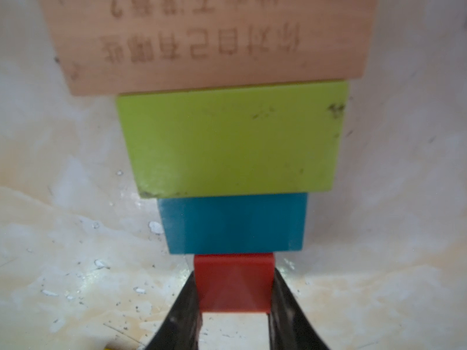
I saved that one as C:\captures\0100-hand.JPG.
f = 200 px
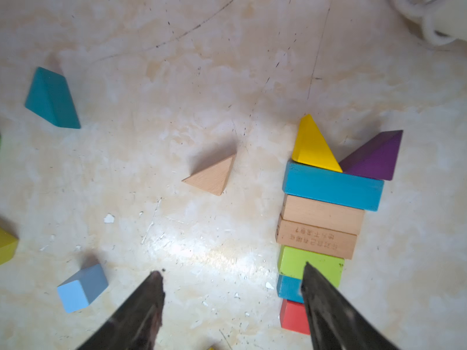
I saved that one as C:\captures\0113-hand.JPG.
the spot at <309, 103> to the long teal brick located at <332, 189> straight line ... 3 in.
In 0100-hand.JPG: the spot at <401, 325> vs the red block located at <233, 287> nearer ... The red block located at <233, 287>.
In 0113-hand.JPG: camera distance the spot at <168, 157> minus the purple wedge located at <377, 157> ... 2 in.
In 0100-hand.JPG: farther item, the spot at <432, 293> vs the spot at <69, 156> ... The spot at <432, 293>.
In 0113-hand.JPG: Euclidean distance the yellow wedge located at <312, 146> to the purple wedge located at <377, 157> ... 2 in.
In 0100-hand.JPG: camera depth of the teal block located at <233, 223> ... 3 in.
